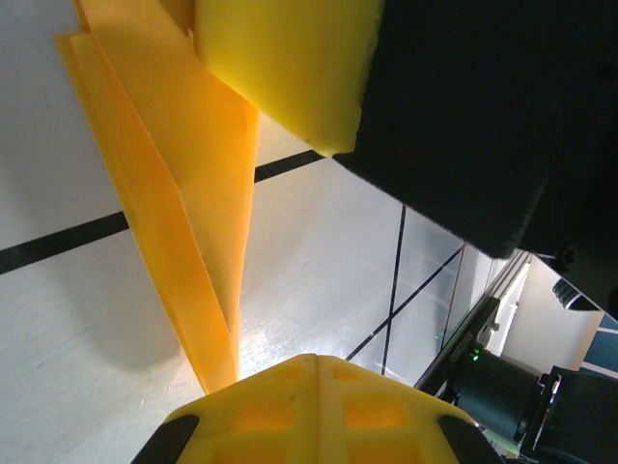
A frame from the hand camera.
The gripper-frame move from the fingertips to the orange-yellow paper at 175,132 is 2.7 cm left, 5.7 cm up and 0.7 cm forward.
